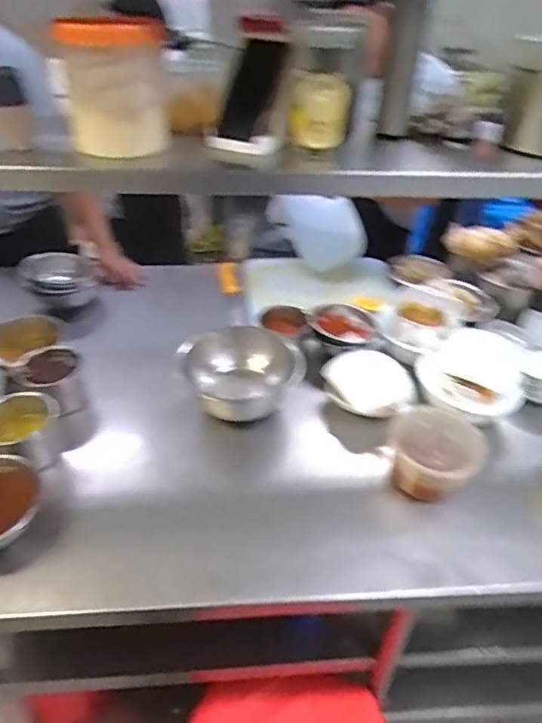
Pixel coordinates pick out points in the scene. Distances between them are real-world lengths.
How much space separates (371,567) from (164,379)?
0.536 metres

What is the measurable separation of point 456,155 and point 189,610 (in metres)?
0.854

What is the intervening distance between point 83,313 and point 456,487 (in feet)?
3.211

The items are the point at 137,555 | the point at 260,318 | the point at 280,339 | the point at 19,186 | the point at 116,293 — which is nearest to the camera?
the point at 19,186

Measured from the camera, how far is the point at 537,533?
859 millimetres

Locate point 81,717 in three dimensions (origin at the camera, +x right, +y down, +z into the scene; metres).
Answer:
(-0.401, 0.754, 1.110)

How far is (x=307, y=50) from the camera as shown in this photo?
0.795 meters

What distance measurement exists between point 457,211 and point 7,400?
7.227 feet

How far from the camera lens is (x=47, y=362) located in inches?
41.44

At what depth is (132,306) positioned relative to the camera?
4.725ft

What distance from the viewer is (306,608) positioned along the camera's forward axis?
0.747 metres

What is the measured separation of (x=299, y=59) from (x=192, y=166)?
23.0cm

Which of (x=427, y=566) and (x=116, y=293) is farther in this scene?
(x=116, y=293)

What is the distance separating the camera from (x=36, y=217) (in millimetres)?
1614

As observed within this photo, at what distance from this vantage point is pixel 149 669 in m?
0.938

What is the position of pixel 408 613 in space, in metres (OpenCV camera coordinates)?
(0.225, 0.413, 0.857)

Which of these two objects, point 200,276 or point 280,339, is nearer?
point 280,339

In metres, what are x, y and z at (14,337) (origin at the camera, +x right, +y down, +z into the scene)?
(-0.559, -0.052, 1.141)

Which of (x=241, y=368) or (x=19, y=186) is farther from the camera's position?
(x=241, y=368)

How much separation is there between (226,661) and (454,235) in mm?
1169

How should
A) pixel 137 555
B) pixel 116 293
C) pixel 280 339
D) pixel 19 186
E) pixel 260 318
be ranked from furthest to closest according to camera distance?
pixel 116 293
pixel 260 318
pixel 280 339
pixel 137 555
pixel 19 186

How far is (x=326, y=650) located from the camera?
3.127ft

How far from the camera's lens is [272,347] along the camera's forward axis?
41.34 inches
